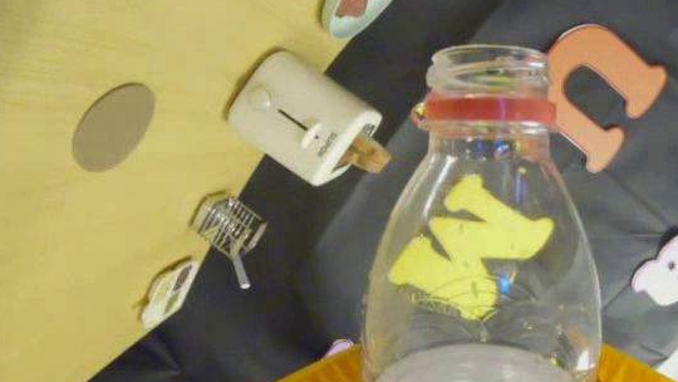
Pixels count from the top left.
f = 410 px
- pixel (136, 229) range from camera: 51.5 cm
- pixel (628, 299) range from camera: 89.0 cm
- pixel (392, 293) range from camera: 9.3 cm
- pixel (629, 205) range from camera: 81.6 cm
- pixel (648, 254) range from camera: 84.4 cm
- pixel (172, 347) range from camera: 109.5 cm
